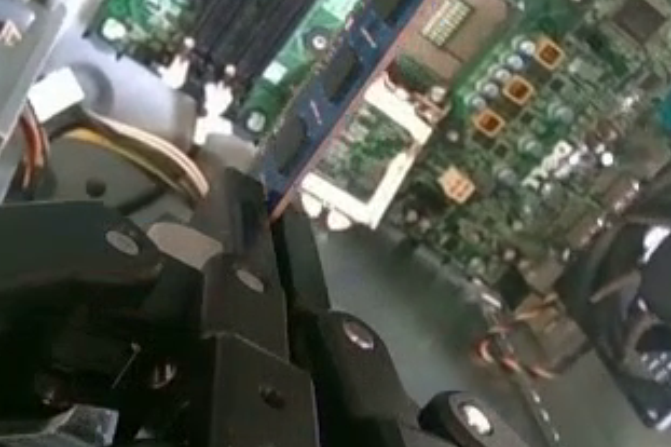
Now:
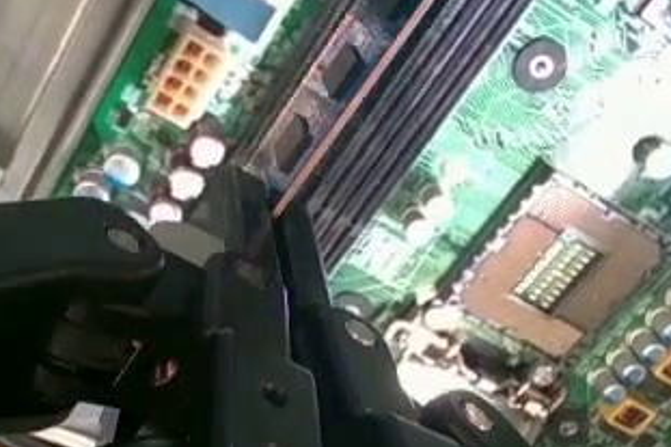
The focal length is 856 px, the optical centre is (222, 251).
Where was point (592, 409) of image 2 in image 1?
[467, 122]
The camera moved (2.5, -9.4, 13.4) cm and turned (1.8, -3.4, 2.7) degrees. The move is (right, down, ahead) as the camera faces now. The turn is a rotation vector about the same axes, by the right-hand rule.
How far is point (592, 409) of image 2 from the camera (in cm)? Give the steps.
Match in image 1: (467, 122)
Lens distortion: small
Corrected for the turn = (467, 122) rotated by (-1.8, 3.4, -2.7) degrees = (516, 134)
Disparity in y = 134 − 409 = -275 px
Pixels from centre = 134 − 251 = -117 px
Depth = (focal length × move down − pixels from centre × move ahead) ÷ disparity = (856 × (-9.4) − (-117) × 13.4) ÷ (-275) = (-8046.4 − (-1567.8)) ÷ (-275) = -6478.6 ÷ (-275) = 23.6 cm
